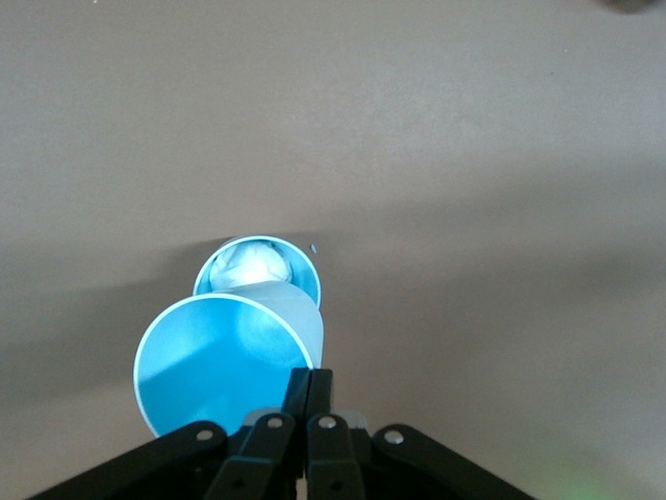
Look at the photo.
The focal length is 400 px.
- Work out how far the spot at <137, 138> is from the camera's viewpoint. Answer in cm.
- 28.0 centimeters
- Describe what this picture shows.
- A black gripper holds a blue cup in front of another blue cup with something whitish inside, over a plain greyish-brown surface.
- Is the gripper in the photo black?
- Yes, it's black.
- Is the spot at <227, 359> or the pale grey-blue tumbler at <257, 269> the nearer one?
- the spot at <227, 359>
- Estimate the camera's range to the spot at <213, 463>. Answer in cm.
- 10.6 centimeters
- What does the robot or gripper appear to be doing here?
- Pouring from one cup into another.
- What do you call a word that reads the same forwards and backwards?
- A palindrome.
